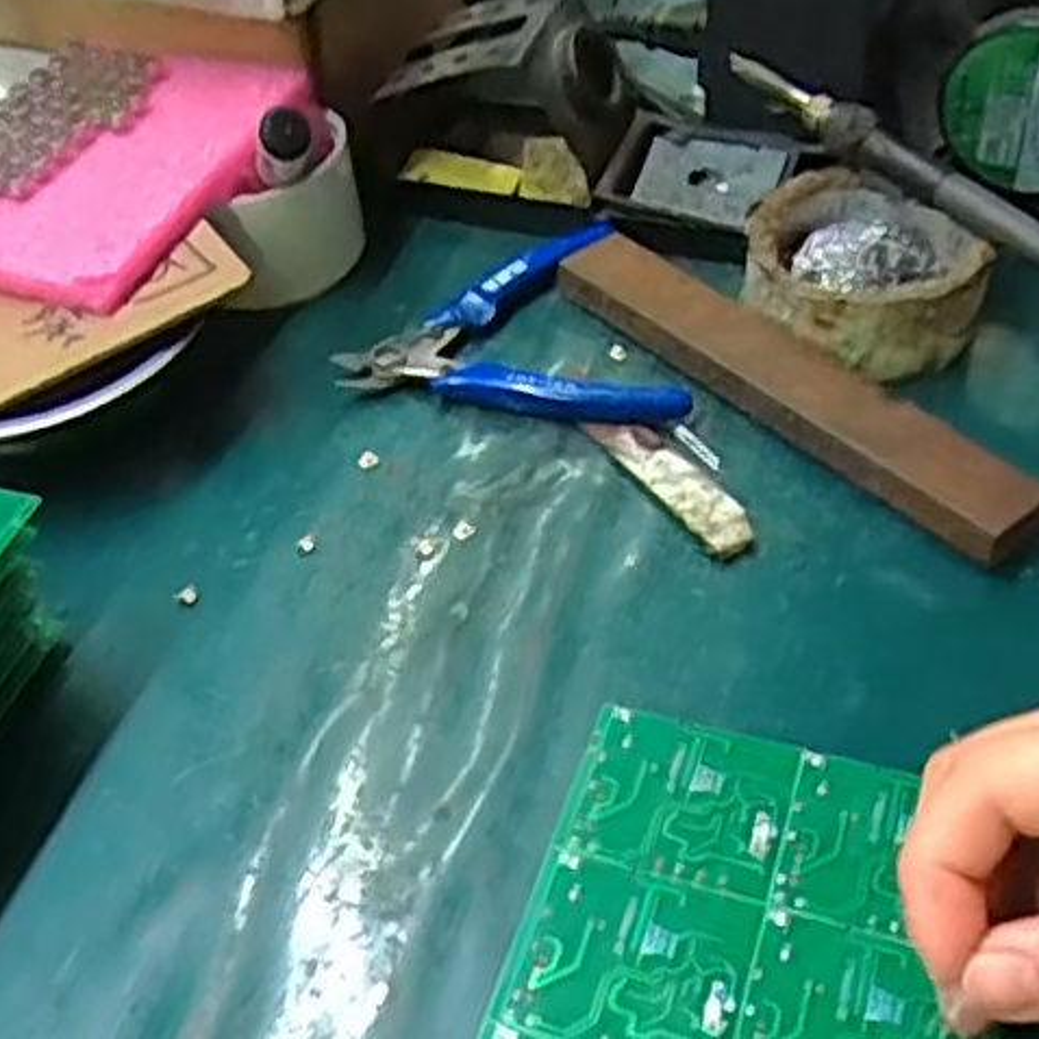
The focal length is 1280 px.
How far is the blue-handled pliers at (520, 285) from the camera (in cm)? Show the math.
Edges: (345, 387), (686, 389)
True size parallel to the image plane: about 12.6 cm
Size in pixels = sqrt((686 - 345)^2 + (389 - 387)^2) = 341 px
Distance from the camera = focal length * true size / size in pixels = 1280 * 12.6 / 341 = 47.3 cm
